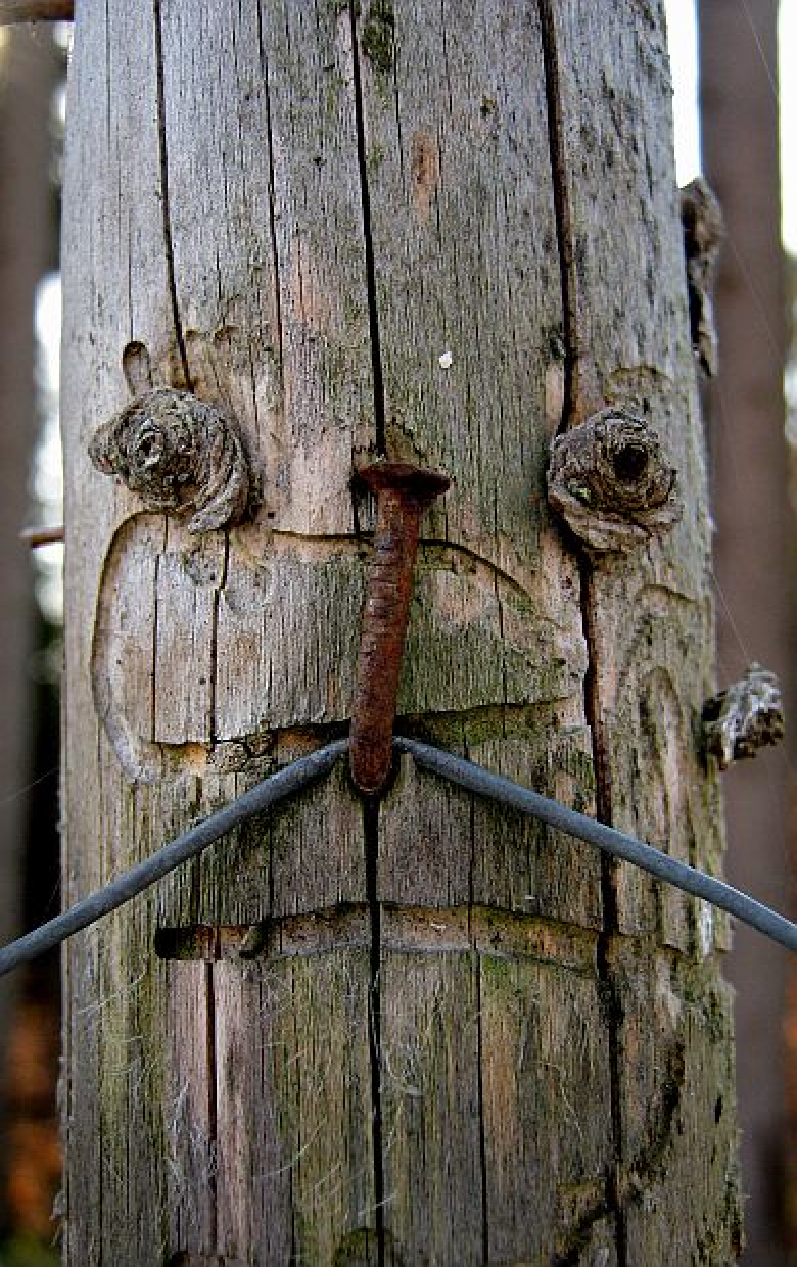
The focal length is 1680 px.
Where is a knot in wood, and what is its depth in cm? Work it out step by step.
Location: (176, 458)
Opposite edges: (111, 419), (248, 501)
Apparent span = sqrt((248 - 111)^2 + (501 - 419)^2) = 160 px
Actual span ≈ 3.3 cm
Distance = focal length * actual span / apparent span = 1680 * 3.3 / 160 = 34.6 cm
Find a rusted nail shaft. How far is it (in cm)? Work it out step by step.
Location: (387, 614)
Opposite edges: (366, 793), (403, 462)
Apparent span = sqrt((403 - 366)^2 + (793 - 462)^2) = 333 px
Actual span ≈ 6.6 cm
Distance = focal length * actual span / apparent span = 1680 * 6.6 / 333 = 33.3 cm
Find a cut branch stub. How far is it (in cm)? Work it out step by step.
Location: (701, 266)
Opposite edges: (697, 176), (710, 377)
Apparent span = sqrt((710 - 697)^2 + (377 - 176)^2) = 201 px
Actual span ≈ 4.9 cm
Distance = focal length * actual span / apparent span = 1680 * 4.9 / 201 = 41.0 cm
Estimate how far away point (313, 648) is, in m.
0.341
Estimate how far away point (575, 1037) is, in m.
0.340
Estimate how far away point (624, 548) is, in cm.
35.3
